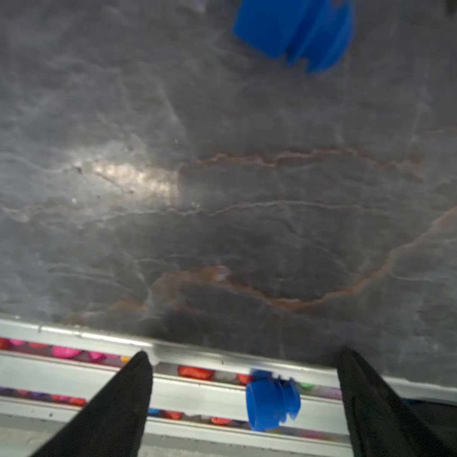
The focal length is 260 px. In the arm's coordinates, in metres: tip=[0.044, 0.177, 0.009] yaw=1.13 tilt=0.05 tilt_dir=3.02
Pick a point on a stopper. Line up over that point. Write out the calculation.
Stopper: at (272, 399)
Going straight down, the gripper lands at: (245, 359)
Offset right in the picture ≈ 0.010 m
Offset up in the picture ≈ -0.012 m
Picture right, in the arm's axes = (cos(yaw), sin(yaw)) = (cos(1.13), sin(1.13)) = (0.427, 0.904)
Picture up, in the arm's axes = (-sin(yaw), cos(yaw)) = (-0.904, 0.427)
Move = offset right · picture right + offset up · picture up = 0.010 · (0.427, 0.904) + (-0.012) · (-0.904, 0.427) = (0.015, 0.004) m
Goal = tip + move = (0.044, 0.177) + (0.015, 0.004) = (0.059, 0.181) m
Distance to move = √(0.015² + 0.004²) = 0.016 m
Lined up already (within 0.02 m)? 0.016 < 0.02, so yes
